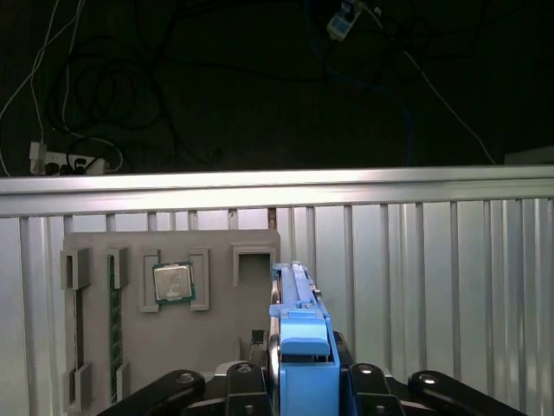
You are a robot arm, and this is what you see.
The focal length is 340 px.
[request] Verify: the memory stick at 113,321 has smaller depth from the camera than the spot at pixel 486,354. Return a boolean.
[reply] True
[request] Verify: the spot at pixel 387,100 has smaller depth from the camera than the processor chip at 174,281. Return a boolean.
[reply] False
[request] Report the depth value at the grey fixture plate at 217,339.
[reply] 33.8cm
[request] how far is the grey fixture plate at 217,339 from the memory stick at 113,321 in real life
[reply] 9.8cm
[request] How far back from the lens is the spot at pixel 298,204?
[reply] 35.5cm
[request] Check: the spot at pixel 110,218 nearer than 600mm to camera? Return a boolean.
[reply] True
